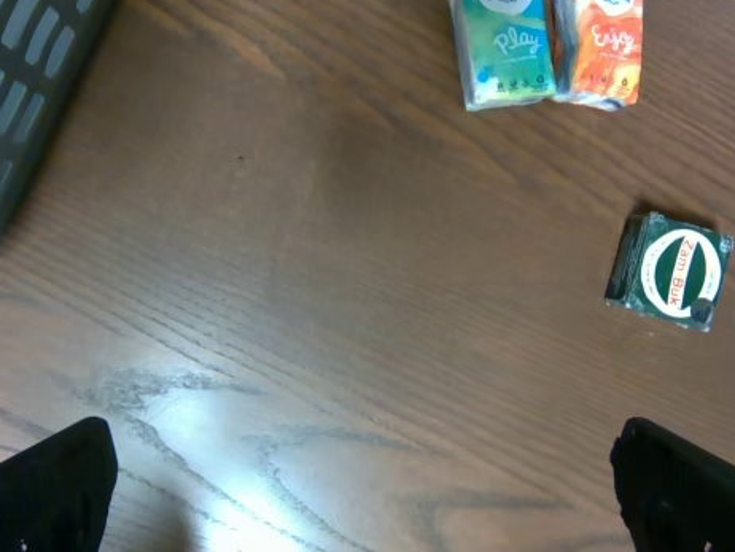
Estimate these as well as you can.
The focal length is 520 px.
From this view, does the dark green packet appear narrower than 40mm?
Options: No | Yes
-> No
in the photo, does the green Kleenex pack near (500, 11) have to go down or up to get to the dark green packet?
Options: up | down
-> down
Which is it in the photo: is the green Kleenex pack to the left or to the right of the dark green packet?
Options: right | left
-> left
